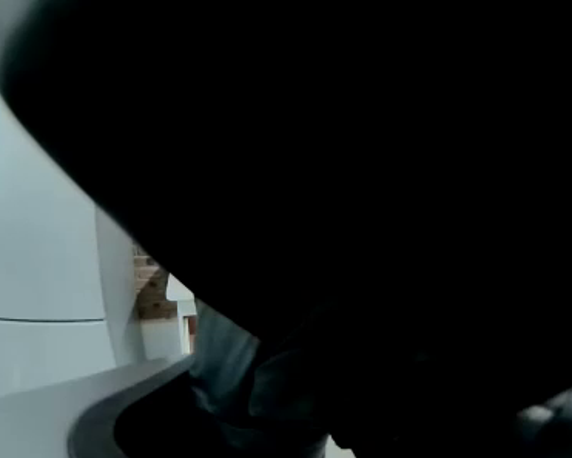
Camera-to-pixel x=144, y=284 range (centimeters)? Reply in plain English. Measured from the camera, pixel x=144, y=284 is 104.0 cm away.
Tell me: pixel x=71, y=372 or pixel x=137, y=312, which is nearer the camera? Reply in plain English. Comparing pixel x=71, y=372 and pixel x=137, y=312, the smaller distance from the camera belongs to pixel x=71, y=372.
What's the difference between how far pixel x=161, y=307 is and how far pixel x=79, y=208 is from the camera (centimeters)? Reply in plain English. How much farther pixel x=161, y=307 is than pixel x=79, y=208 from the camera: 66.5 cm.
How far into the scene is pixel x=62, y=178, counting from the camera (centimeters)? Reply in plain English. Pixel x=62, y=178 sits 39.6 cm from the camera.
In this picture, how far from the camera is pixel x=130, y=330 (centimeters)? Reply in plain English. The distance from the camera to pixel x=130, y=330 is 75.6 cm.
